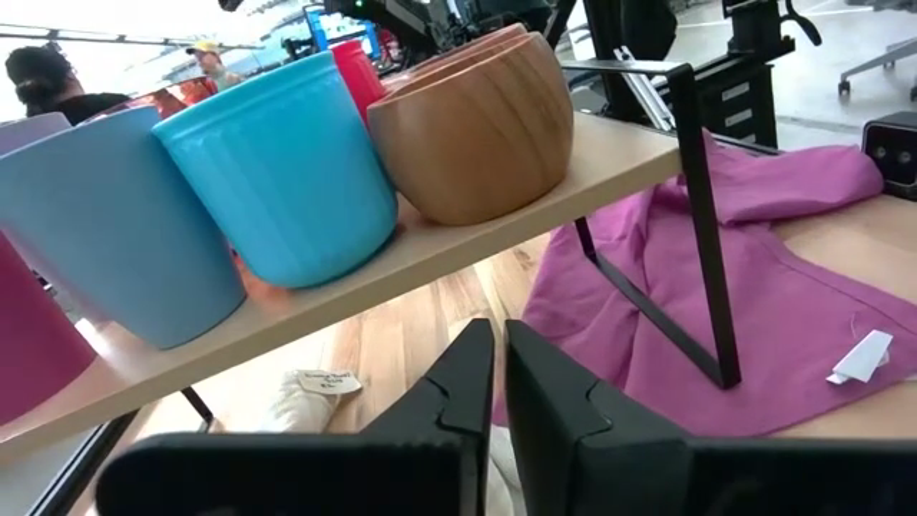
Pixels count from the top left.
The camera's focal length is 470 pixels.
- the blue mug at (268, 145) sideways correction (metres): left: 0.087
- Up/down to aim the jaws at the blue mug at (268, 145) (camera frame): up
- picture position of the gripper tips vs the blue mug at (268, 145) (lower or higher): lower
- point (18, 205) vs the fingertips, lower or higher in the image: higher
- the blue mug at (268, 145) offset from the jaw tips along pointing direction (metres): 0.091
